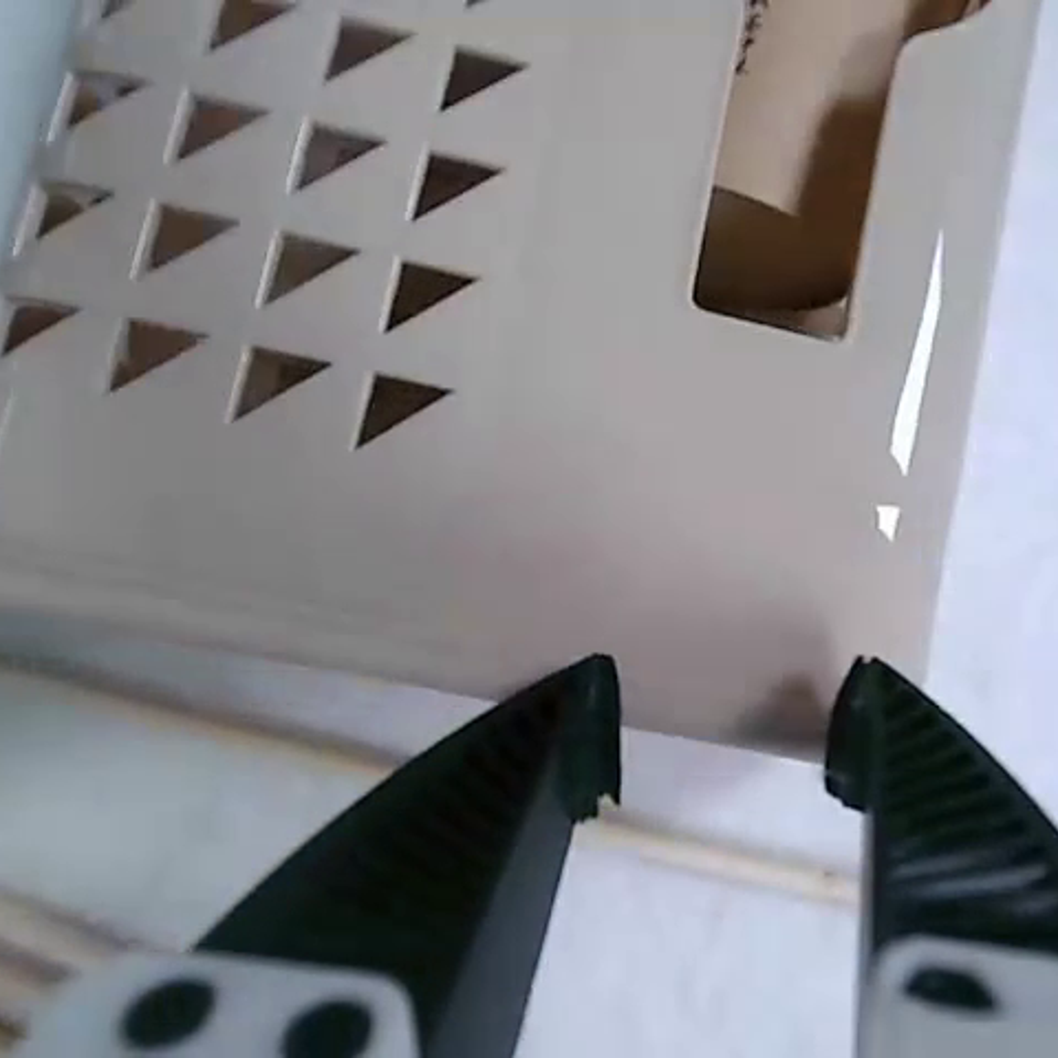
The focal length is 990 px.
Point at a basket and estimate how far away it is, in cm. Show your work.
Location: (510, 532)
Endpoints: (23, 223), (972, 389)
Apparent size = sqrt((972 - 23)^2 + (389 - 223)^2) = 963 px
Actual size ≈ 14.3 cm
Depth = focal length * actual size / apparent size = 990 * 14.3 / 963 = 14.7 cm
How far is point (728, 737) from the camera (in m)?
0.140
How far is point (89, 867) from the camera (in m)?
0.170
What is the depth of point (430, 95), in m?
0.146
